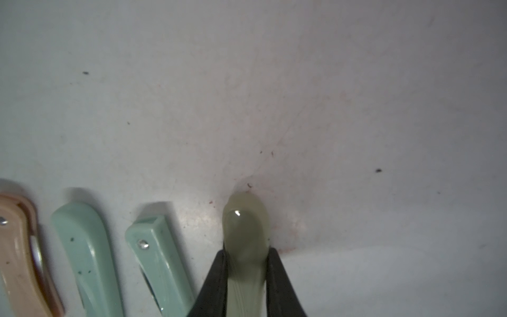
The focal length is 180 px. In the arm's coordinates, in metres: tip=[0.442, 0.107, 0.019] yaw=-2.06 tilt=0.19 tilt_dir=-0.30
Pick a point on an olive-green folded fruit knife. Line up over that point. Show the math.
Olive-green folded fruit knife: pixel (243, 219)
Going straight down, the gripper lands at: (247, 259)
Error right in the image ≈ -0.002 m
Error up in the image ≈ 0.026 m
Image right, in the arm's axes = (cos(yaw), sin(yaw)) = (cos(-2.06), sin(-2.06)) = (-0.470, -0.883)
Image up, in the arm's axes = (-sin(yaw), cos(yaw)) = (0.883, -0.470)
Move = error right × image right + error up × image up = -0.002 × (-0.470, -0.883) + 0.026 × (0.883, -0.470) = (0.024, -0.010) m
Goal = tip + move = (0.442, 0.107) + (0.024, -0.010) = (0.466, 0.097) m
Length of the move = √(0.024² + (-0.010)²) = 0.026 m
Lined up already (within 0.02 m)? 0.026 ≥ 0.02, so no
